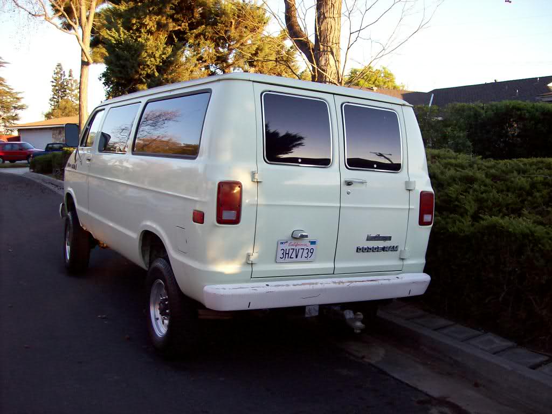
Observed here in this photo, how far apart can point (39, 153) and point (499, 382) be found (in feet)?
135

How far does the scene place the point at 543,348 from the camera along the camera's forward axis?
445 centimetres

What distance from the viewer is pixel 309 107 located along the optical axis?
4176 millimetres

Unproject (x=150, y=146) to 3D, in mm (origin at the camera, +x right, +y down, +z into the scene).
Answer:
(-1132, -548, 4793)

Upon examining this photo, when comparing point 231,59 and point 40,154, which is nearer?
point 231,59

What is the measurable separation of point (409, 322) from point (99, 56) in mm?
27049

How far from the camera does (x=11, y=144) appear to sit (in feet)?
133

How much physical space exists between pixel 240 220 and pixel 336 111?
1251 mm

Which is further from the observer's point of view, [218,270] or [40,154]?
[40,154]

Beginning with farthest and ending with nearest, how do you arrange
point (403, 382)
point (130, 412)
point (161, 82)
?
point (161, 82)
point (403, 382)
point (130, 412)

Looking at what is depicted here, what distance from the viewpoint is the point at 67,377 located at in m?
4.00

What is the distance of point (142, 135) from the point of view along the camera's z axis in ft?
16.4

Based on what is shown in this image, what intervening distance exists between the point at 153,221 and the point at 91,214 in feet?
6.87

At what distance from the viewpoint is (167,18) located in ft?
70.9

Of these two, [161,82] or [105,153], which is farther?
[161,82]

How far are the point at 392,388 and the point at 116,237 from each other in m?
3.09

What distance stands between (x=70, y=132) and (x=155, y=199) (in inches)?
136

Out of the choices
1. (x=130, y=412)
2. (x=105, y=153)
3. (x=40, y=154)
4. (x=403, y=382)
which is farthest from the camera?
(x=40, y=154)

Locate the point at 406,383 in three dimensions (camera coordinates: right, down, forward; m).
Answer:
(1.03, 1.39, 4.19)

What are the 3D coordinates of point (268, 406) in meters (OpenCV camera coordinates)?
(-0.05, 1.40, 3.72)

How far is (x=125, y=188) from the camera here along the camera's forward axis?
5145 millimetres

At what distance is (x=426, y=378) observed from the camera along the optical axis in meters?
4.29

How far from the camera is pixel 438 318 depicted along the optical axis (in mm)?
5199
